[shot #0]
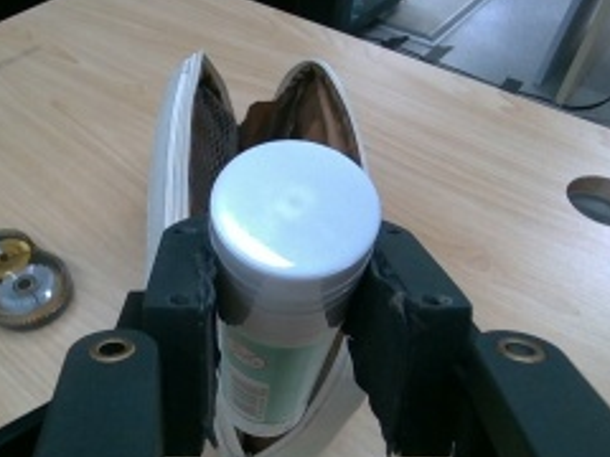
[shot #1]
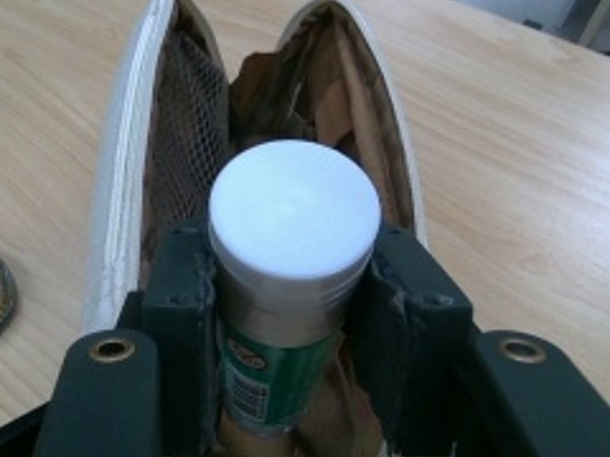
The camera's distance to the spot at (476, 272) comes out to 27.2 cm.
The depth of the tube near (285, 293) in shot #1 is 8.2 cm.
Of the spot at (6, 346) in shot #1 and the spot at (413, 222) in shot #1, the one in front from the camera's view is the spot at (413, 222) in shot #1.
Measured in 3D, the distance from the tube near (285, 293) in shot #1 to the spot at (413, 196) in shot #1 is 8.1 cm.
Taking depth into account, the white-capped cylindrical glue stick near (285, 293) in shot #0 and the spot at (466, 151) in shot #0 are 36.6 cm apart.
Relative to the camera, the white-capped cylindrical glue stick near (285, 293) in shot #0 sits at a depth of 8.2 cm.
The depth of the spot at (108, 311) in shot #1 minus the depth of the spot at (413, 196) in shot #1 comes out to -5.8 cm.
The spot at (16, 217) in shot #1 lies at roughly 27.0 cm from the camera.
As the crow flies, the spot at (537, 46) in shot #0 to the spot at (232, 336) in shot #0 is 195.0 cm.
